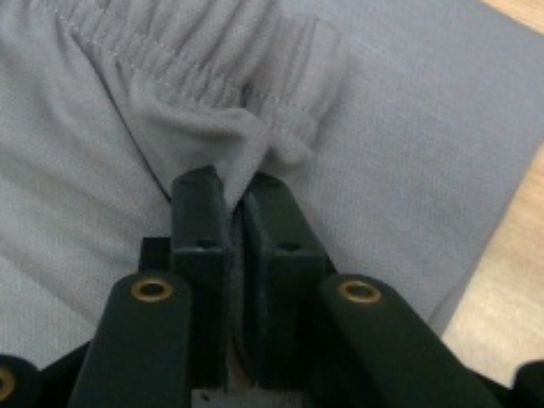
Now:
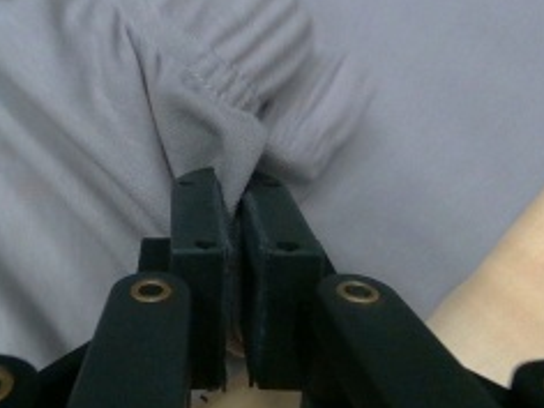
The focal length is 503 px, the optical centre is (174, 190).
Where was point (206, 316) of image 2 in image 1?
on the gripper
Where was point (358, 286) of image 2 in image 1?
on the gripper
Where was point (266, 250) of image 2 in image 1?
on the gripper
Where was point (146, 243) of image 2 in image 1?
on the gripper
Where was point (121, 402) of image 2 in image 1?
on the gripper
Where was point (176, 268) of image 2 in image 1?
on the gripper
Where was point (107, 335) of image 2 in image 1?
on the gripper
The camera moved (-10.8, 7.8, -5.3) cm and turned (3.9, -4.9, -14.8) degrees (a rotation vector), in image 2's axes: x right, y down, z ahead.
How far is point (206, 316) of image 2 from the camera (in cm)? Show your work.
Same point in image 1: it moves with the camera, so can't triangulate
Estimated depth ~ 7.7 cm
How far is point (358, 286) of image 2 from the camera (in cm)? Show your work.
Same point in image 1: it moves with the camera, so can't triangulate
Estimated depth ~ 7.3 cm
